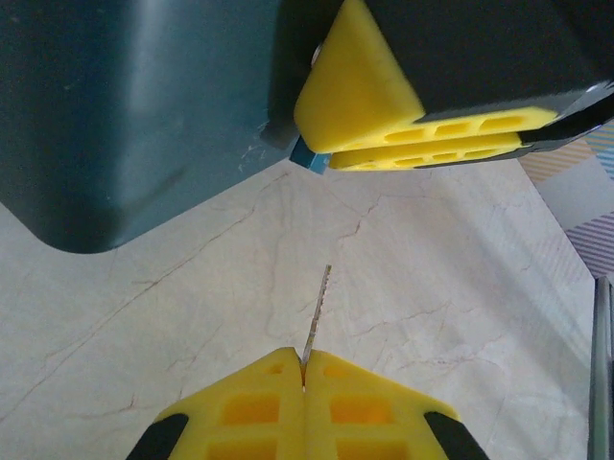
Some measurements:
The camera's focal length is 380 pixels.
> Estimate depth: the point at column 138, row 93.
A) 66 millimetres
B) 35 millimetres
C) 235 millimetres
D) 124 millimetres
A
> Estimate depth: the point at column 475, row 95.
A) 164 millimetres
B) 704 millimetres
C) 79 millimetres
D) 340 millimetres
C
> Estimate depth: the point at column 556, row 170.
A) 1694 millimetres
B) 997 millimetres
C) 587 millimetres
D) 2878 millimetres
C
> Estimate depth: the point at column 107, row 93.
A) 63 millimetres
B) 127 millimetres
A
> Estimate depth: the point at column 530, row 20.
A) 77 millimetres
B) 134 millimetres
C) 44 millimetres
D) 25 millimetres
A
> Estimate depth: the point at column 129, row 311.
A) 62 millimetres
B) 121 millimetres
B
